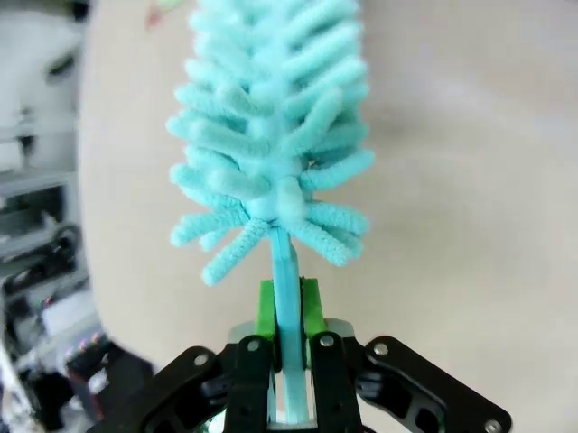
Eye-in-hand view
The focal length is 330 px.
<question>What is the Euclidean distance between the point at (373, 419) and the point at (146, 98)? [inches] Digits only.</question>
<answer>14.6</answer>
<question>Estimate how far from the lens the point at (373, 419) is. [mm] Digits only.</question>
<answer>268</answer>
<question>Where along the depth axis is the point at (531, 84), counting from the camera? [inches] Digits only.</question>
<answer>6.4</answer>
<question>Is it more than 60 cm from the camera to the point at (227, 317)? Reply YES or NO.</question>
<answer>NO.</answer>
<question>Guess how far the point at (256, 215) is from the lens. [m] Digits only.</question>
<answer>0.112</answer>
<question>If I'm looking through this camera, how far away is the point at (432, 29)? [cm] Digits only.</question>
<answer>17.9</answer>
